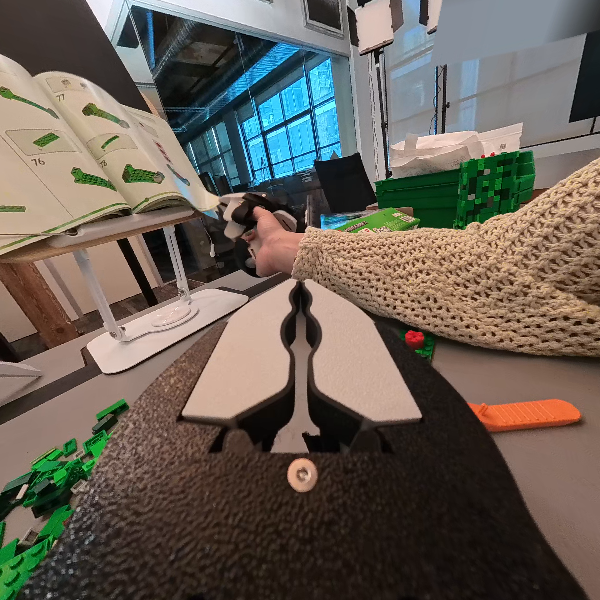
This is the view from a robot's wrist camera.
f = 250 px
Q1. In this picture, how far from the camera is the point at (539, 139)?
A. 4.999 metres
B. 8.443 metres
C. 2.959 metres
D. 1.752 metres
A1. C

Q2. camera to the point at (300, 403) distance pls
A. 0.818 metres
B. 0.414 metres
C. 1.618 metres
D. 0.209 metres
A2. D

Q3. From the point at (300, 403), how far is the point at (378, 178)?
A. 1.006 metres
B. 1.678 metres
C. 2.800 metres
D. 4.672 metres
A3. D

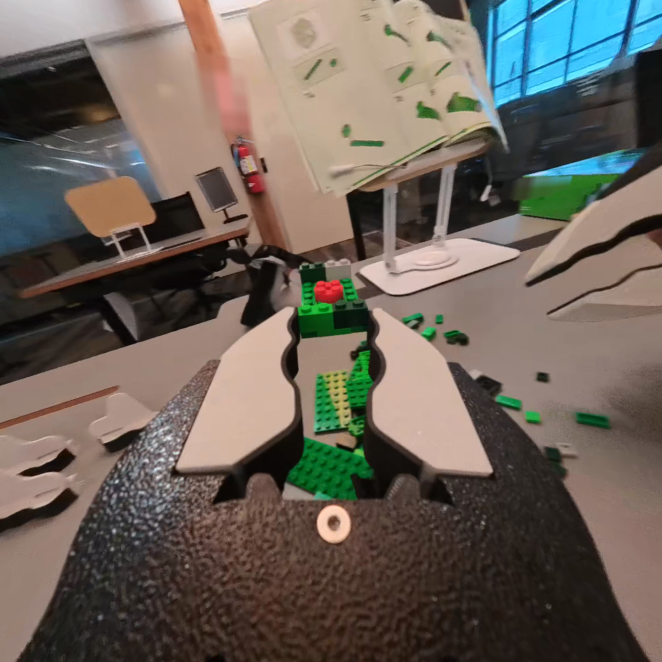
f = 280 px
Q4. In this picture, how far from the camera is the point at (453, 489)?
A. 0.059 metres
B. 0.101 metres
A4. A

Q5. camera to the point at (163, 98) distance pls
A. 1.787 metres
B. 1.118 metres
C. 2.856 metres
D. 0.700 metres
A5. C

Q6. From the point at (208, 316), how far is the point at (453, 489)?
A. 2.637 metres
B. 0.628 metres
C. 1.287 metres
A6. A

